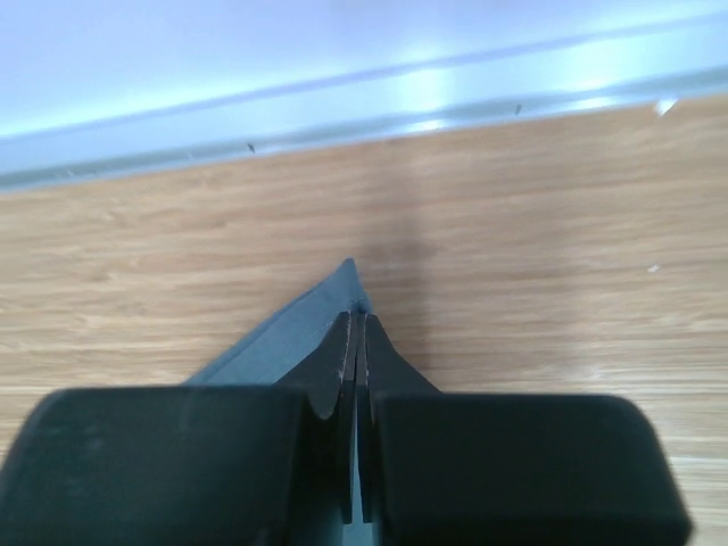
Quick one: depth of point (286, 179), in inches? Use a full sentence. Along the camera's viewing axis, point (286, 179) is 8.1in out.
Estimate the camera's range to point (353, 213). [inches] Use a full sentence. Looking through the camera, point (353, 213) is about 7.8in away.
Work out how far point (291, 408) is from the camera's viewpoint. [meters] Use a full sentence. From the viewpoint of this photo, point (291, 408) is 0.039m away.
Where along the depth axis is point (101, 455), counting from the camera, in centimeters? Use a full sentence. The distance from the camera to point (101, 455) is 3.2cm.
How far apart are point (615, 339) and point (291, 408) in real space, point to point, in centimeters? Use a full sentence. Measured in 3D, the distance from point (615, 339) to point (291, 408) is 16.5cm.
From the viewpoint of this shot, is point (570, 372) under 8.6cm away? No.
